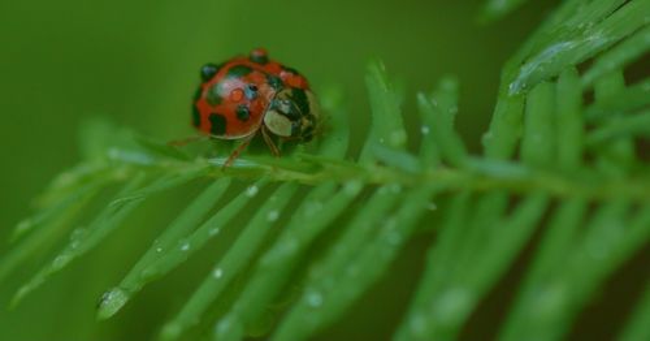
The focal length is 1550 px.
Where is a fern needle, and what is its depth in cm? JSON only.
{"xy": [160, 244], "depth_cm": 8.3}
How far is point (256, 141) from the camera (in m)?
0.099
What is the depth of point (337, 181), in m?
0.081
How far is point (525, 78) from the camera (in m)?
0.084
